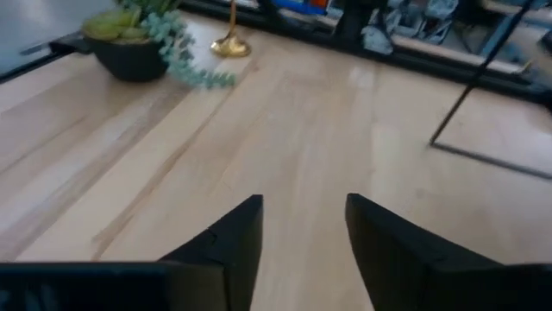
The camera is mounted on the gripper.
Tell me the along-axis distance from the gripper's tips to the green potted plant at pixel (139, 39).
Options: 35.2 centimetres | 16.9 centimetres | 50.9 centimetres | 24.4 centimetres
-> 24.4 centimetres
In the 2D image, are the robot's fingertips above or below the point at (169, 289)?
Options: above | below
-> above
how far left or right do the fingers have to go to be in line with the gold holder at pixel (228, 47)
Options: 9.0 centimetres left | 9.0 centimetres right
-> 9.0 centimetres left
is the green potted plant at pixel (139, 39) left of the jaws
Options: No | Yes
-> Yes
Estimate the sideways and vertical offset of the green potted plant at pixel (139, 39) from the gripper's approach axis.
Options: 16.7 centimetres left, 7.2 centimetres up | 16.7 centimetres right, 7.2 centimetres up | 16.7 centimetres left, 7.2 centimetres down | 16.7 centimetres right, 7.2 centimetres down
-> 16.7 centimetres left, 7.2 centimetres up
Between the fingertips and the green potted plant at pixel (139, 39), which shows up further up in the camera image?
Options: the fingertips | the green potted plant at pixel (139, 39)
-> the green potted plant at pixel (139, 39)
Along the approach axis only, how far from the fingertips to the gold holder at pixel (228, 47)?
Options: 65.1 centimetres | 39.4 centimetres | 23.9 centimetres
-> 39.4 centimetres
